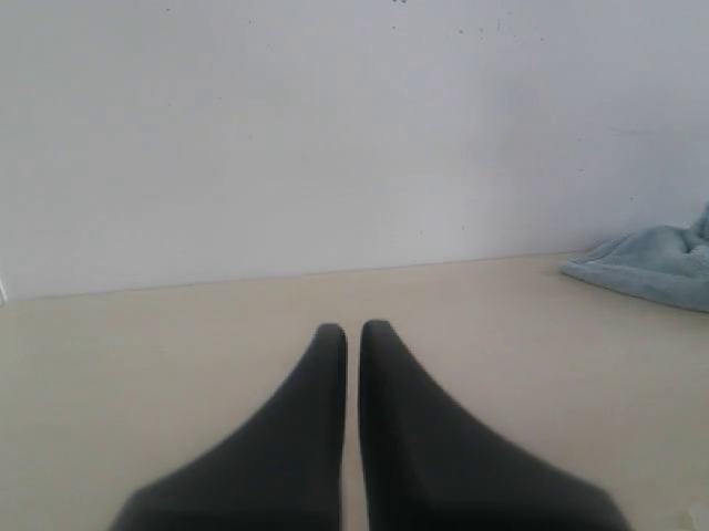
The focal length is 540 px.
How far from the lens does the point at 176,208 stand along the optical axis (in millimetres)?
669

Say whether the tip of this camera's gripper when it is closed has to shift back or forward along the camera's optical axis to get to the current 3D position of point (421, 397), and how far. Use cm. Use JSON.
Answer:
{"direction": "back", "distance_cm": 3.7}

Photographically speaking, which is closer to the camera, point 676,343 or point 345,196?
point 676,343

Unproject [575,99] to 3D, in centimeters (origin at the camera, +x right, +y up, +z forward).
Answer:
(26.3, 16.7, 64.7)

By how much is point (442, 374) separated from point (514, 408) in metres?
0.070

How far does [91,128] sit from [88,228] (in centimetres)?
12.3

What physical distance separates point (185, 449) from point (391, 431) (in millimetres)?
398

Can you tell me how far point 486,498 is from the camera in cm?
5.4

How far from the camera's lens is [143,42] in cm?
59.9

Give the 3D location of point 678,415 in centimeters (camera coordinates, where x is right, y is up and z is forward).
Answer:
(24.3, -13.0, 41.1)

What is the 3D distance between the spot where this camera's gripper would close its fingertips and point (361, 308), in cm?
49.4

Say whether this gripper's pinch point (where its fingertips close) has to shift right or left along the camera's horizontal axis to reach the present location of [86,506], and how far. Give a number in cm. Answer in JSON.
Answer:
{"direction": "left", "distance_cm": 18.3}

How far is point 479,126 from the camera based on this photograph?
0.653 meters

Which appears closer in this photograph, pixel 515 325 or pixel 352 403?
pixel 352 403

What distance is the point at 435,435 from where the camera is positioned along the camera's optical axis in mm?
71

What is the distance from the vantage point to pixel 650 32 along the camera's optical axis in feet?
2.045

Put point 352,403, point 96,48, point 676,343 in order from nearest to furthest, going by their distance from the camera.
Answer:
point 352,403 < point 676,343 < point 96,48

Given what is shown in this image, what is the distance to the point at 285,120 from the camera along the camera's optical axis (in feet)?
2.090

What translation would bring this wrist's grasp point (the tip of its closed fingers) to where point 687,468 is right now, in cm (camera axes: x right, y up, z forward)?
(22.0, -11.9, 24.4)

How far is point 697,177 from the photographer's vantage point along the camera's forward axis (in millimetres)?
688

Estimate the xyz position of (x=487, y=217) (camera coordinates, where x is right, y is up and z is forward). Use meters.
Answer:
(0.173, 0.030, 0.694)

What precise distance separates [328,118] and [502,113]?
0.676 ft

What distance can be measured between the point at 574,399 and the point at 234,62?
0.481m

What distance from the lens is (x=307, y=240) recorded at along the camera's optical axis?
2.272 feet

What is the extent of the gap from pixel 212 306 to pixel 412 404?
0.595m

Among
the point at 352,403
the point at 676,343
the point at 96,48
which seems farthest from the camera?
the point at 96,48

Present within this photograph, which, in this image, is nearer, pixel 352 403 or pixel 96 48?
pixel 352 403
